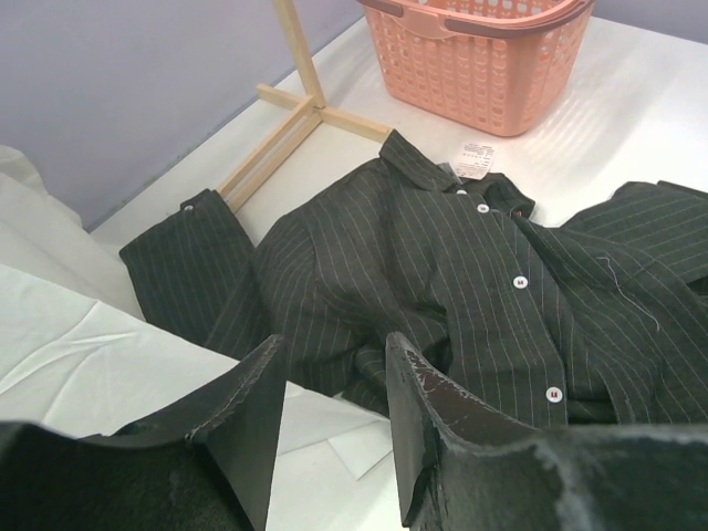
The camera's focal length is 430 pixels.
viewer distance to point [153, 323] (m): 0.421
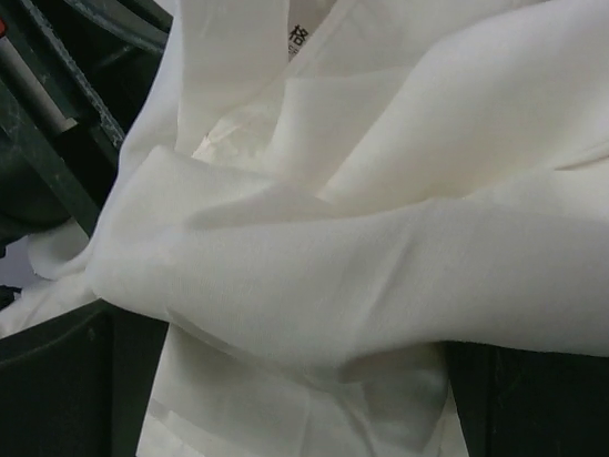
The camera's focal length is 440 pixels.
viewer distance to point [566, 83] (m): 0.091
